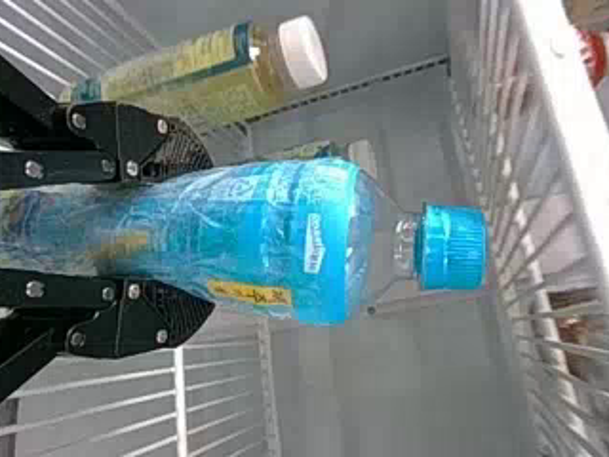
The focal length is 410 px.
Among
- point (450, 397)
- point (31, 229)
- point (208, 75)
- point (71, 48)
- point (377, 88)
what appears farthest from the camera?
point (377, 88)

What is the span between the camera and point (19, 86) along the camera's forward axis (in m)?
0.113

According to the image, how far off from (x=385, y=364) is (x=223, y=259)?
1.259ft

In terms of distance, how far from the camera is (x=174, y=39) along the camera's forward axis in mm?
423

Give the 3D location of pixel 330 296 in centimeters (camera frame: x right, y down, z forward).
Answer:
(0.8, 2.1, 13.2)

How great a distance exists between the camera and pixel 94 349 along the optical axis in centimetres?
13.4

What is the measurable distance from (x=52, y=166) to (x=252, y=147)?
1.545 ft

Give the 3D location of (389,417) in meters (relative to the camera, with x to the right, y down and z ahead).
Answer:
(0.096, 0.213, 0.457)

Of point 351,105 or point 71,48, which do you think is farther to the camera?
point 351,105

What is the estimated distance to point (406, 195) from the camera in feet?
1.657

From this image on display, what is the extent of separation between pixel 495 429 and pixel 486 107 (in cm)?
33.2

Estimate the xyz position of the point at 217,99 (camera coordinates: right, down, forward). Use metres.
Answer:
(-0.052, -0.079, 0.258)

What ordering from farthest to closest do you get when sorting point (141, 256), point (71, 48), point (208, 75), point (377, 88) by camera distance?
point (377, 88)
point (71, 48)
point (208, 75)
point (141, 256)

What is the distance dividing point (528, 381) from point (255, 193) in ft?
1.265

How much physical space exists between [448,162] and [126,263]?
42.4 cm

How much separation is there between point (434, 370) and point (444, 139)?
10.88 inches

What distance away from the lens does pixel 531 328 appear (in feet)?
1.025

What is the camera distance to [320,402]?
48.7 cm

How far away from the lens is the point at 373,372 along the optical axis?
0.475 meters

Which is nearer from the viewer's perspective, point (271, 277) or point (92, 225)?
point (271, 277)

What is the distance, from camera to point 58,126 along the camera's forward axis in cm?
12.4

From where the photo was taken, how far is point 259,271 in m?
0.134

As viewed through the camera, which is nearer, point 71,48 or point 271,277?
point 271,277
